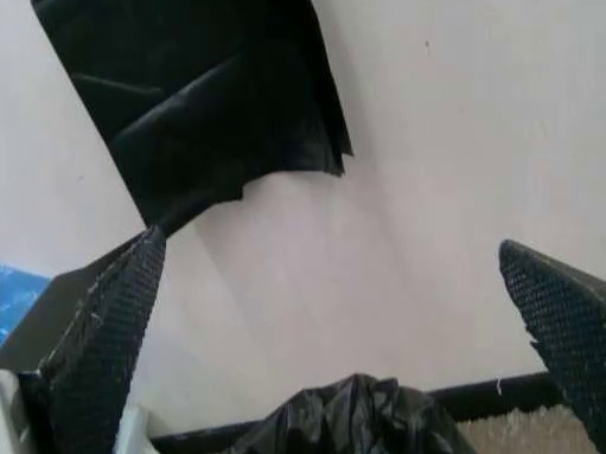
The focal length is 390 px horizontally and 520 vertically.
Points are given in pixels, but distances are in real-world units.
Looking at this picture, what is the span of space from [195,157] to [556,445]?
573 mm

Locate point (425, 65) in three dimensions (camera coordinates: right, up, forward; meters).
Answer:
(0.131, 0.131, 0.425)

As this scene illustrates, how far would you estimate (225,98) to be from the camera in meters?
0.443

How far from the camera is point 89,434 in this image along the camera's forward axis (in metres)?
0.077

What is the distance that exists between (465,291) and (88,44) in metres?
0.517

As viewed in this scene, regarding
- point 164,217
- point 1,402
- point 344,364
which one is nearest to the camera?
point 1,402

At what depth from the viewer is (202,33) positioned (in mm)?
404

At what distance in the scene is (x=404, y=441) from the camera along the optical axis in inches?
13.09

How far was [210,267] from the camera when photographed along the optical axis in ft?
1.950

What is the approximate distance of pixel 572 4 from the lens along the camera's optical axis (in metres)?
0.381

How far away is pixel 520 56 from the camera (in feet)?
1.335

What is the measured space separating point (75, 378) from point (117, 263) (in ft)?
0.091

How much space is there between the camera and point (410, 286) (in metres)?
0.547

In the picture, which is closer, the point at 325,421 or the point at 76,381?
the point at 76,381

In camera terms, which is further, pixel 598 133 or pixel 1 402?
pixel 598 133

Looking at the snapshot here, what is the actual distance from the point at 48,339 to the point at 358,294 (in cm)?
51.7

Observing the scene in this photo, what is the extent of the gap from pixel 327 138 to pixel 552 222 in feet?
0.957

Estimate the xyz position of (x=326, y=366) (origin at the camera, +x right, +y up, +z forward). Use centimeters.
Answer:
(3.7, -17.4, 63.8)

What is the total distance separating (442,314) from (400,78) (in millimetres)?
265

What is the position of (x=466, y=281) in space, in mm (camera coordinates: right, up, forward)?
(218, -55, 528)

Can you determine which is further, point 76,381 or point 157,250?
point 157,250

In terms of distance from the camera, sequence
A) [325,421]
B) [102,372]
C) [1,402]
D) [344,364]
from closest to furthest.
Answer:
[1,402] < [102,372] < [325,421] < [344,364]

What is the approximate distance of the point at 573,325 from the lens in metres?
0.096
